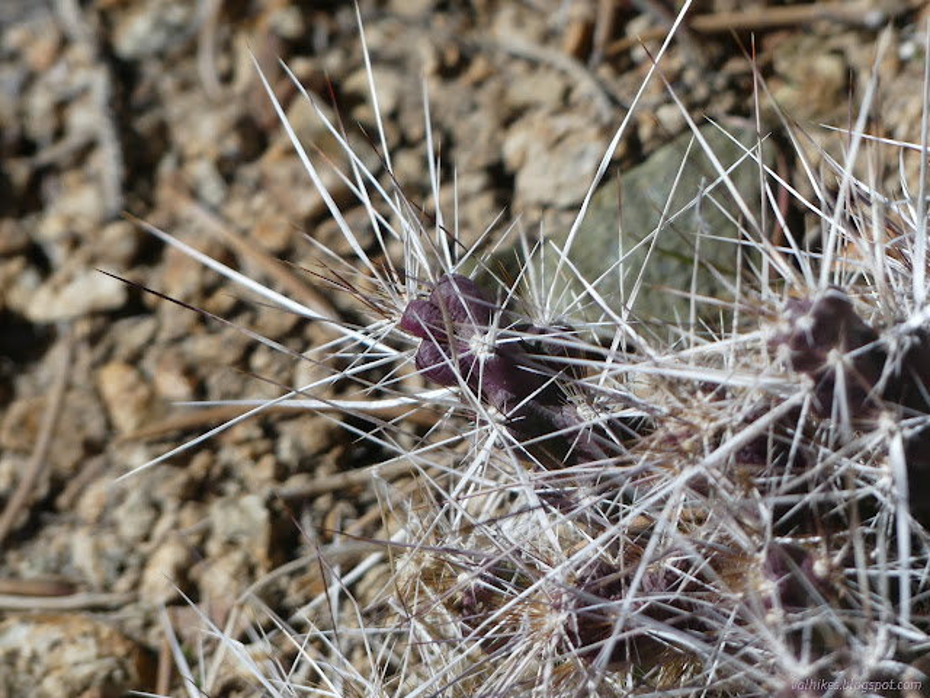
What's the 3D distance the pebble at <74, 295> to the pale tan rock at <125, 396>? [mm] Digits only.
20
